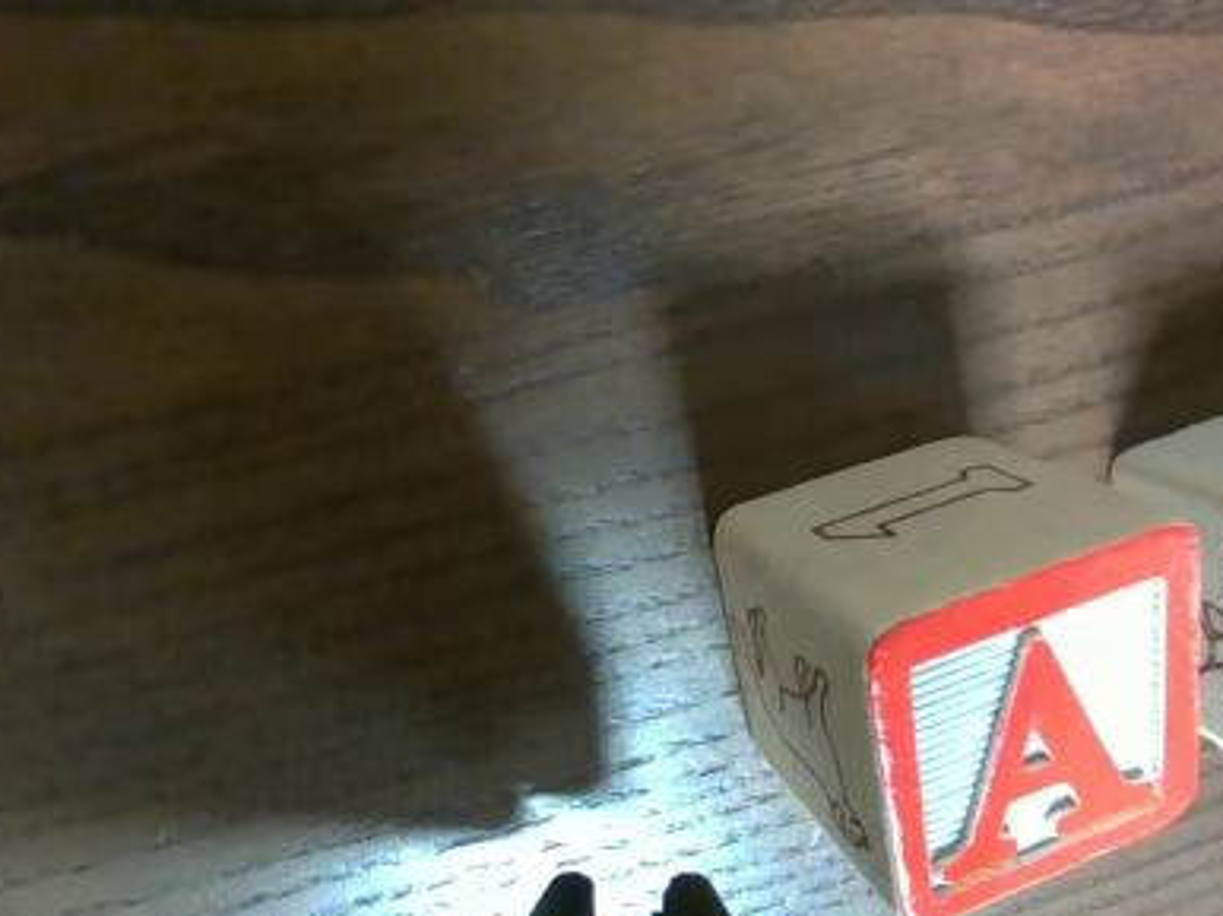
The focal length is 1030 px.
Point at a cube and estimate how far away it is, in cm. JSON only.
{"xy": [961, 597], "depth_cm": 7.5}
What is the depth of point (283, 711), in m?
0.093
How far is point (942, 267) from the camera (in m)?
0.098
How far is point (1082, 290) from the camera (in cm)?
10.3
